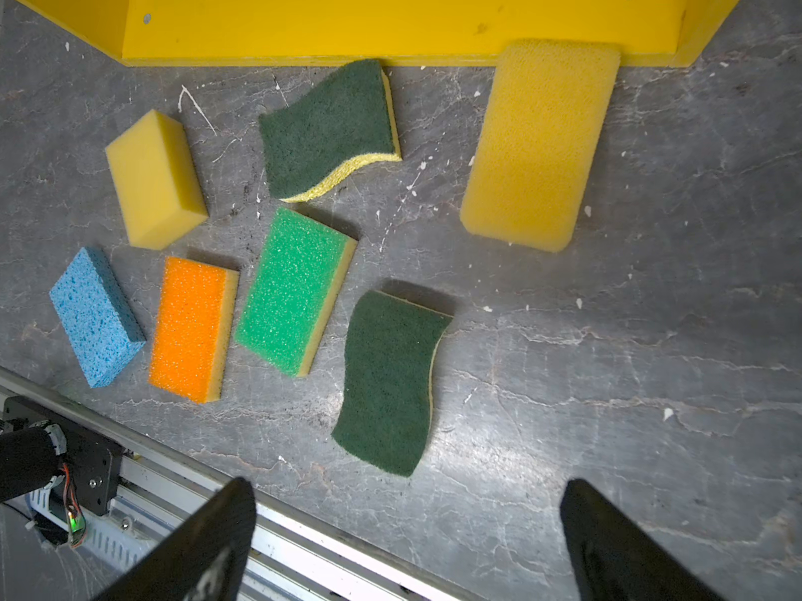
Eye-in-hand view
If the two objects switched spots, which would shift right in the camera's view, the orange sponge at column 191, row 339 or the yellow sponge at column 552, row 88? the orange sponge
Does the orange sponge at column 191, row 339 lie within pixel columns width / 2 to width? no
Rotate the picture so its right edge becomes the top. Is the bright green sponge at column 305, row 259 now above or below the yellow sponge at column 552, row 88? below
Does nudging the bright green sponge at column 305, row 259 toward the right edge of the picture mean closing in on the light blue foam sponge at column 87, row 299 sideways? no
